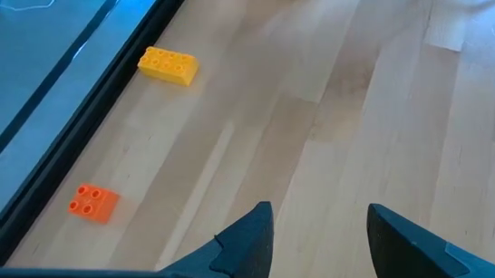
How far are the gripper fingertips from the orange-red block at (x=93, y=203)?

27.9 centimetres

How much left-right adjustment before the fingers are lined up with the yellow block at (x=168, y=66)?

16.2 centimetres to the left

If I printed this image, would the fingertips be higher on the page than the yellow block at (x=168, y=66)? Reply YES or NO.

NO

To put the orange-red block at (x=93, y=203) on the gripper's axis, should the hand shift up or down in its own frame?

down

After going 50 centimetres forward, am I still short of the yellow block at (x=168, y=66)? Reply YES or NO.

NO

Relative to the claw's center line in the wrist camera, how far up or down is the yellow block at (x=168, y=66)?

4.8 centimetres up

